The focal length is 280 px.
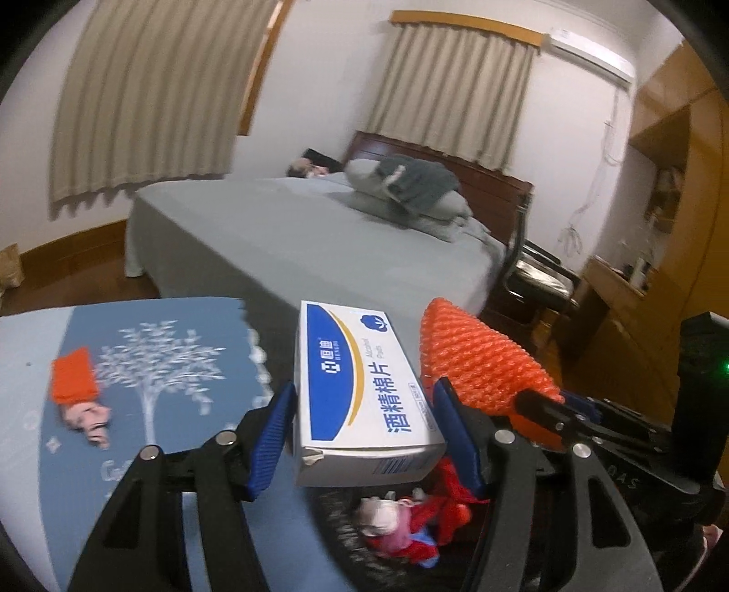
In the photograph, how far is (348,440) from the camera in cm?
8.9

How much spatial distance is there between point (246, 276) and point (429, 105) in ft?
7.763

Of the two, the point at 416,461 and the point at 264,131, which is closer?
the point at 416,461

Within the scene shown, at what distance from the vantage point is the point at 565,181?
1687 mm

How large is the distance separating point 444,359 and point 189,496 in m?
0.251

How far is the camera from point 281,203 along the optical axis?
127.6cm

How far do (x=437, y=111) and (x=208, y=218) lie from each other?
2.165 metres

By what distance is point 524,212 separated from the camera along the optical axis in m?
1.271

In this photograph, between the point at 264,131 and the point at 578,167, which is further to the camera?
the point at 264,131

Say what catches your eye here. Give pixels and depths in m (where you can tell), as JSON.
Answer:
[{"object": "pink scrap", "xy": [89, 417]}, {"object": "box", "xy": [359, 391], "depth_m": 0.107}, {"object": "bench", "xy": [191, 364], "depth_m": 0.305}, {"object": "orange wrapper", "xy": [75, 375]}]

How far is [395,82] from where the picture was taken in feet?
6.615

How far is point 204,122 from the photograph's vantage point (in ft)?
4.881

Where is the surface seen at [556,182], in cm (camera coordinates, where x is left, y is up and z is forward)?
(-160.1, 106.7, 173.5)

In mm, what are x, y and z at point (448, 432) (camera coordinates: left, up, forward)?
(-31, -45, 93)

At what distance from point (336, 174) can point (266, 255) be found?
191.5 centimetres

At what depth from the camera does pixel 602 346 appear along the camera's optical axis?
3.765 feet

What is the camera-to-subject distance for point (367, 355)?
0.407 ft

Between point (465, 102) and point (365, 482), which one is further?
point (465, 102)
